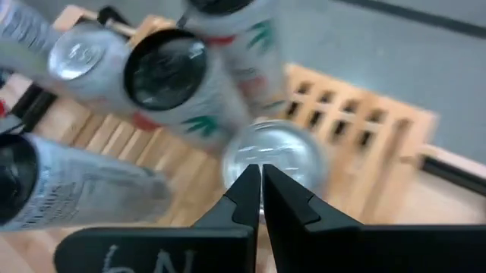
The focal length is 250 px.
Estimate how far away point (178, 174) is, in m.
0.28
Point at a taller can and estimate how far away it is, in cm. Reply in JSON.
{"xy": [235, 23], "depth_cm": 14.2}
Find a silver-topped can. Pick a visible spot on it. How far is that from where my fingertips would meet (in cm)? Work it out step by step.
Where the fingertips would meet: pixel (265, 176), depth: about 10.9 cm
Silver-topped can: pixel (89, 52), depth: about 19.7 cm
Forward = object depth - fingertip depth = 19.7 - 10.9 = 8.8 cm
Right of the fingertips: about -13.3 cm
Down from the fingertips: about -8.4 cm
Total distance = sqrt(forward^2 + right^2 + down^2) = sqrt(8.8^2 + (-13.3)^2 + (-8.4)^2) = 18.0 cm
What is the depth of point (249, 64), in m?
0.18
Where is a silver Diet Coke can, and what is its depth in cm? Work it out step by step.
Pixel: (181, 89)
Edge pixels: (152, 124), (220, 58)
Apparent size = sqrt((220 - 152)^2 + (124 - 58)^2) = 95 px
Real size: about 5.3 cm
Distance from the camera = focal length * real size / apparent size = 250 * 5.3 / 95 = 13.9 cm
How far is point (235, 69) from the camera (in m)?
0.18
